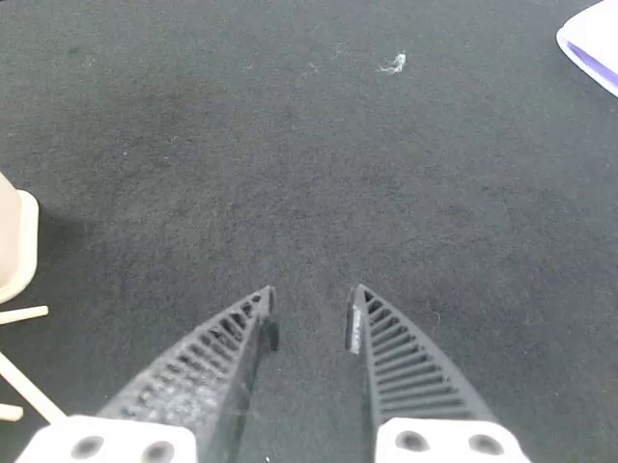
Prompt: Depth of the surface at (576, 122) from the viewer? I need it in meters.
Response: ~0.258 m

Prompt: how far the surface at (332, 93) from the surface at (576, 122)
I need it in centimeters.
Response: ~14.5 cm

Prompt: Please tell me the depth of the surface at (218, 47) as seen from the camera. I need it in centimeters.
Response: ~29.9 cm

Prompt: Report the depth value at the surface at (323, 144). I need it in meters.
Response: ~0.255 m

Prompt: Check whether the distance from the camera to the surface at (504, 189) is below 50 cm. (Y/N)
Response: Y

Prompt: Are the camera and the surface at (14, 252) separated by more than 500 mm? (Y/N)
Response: N

